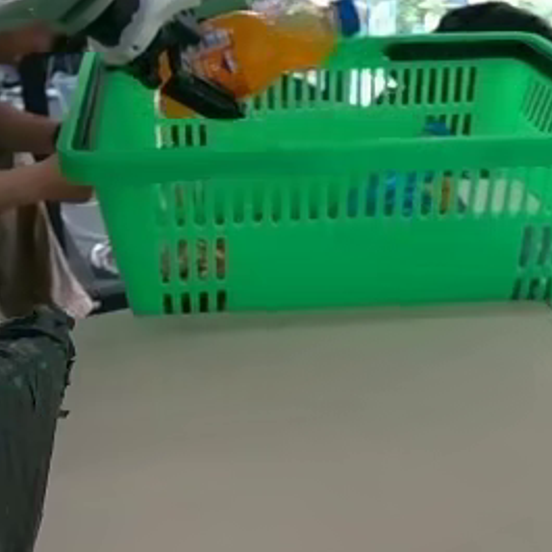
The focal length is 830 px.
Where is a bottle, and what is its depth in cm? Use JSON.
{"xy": [246, 51], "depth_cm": 55.5}
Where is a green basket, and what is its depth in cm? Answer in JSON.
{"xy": [448, 171], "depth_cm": 54.3}
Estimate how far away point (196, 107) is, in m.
0.58
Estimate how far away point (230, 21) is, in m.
0.54
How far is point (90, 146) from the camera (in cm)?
54.0
